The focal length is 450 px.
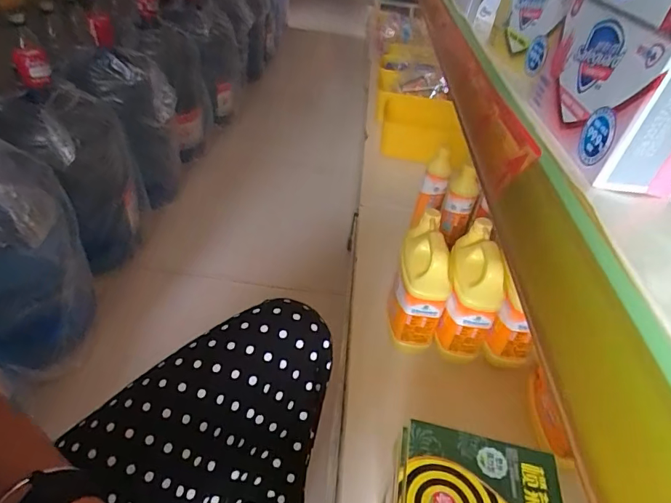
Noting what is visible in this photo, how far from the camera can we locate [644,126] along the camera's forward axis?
0.603ft

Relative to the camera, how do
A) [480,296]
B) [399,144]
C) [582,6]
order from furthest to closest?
[399,144], [480,296], [582,6]

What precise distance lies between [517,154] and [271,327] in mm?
289

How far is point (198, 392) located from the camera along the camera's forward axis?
409 mm

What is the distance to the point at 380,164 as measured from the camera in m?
1.44

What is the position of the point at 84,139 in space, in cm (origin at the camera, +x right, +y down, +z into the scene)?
(-49.9, -22.3, 86.6)

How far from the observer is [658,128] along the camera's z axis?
0.602 ft

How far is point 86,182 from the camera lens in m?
0.93

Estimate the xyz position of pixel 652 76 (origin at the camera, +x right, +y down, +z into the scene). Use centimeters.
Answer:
(12.1, -6.7, 17.8)

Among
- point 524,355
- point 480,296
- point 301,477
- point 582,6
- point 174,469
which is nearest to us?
point 582,6

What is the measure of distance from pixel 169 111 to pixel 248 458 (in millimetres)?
984

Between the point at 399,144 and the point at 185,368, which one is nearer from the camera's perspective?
the point at 185,368

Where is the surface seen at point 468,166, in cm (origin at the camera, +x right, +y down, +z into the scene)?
(25.0, -16.1, 86.0)

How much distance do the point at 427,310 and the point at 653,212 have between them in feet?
1.66

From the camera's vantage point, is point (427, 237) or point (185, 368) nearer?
point (185, 368)

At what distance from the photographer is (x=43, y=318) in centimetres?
80.2

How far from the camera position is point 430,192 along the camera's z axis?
94.6 centimetres

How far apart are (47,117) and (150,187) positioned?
40.7cm

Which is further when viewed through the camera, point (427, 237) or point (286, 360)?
point (427, 237)

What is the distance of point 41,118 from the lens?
0.86 meters

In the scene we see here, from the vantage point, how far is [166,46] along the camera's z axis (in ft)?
4.47

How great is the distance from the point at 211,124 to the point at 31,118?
75.5cm

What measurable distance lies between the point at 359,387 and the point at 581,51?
0.69 m
